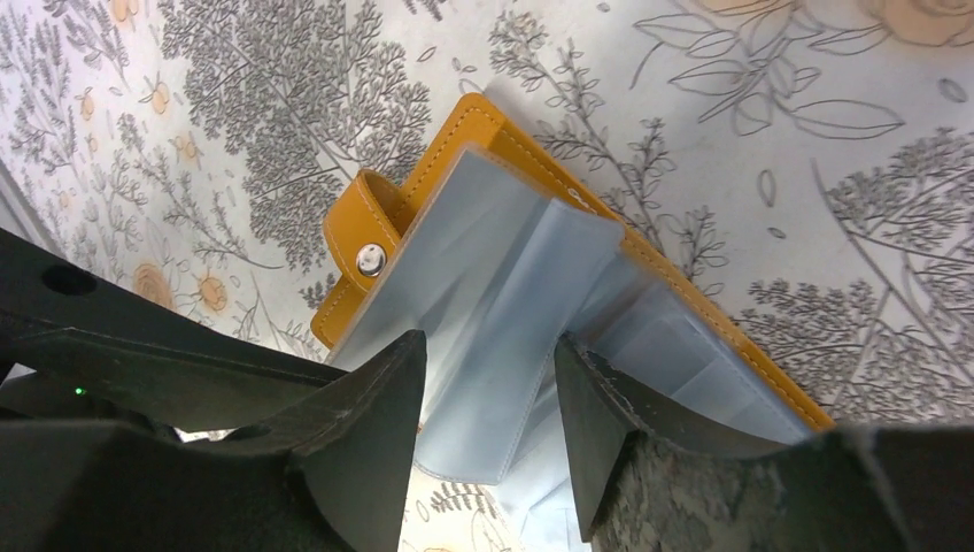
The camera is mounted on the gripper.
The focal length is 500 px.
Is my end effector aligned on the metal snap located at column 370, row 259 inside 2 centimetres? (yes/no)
No.
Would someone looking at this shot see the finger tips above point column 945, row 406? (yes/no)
Yes.
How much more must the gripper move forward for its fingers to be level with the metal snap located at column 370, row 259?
14 millimetres.
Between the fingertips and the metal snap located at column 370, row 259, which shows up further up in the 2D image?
The metal snap located at column 370, row 259.
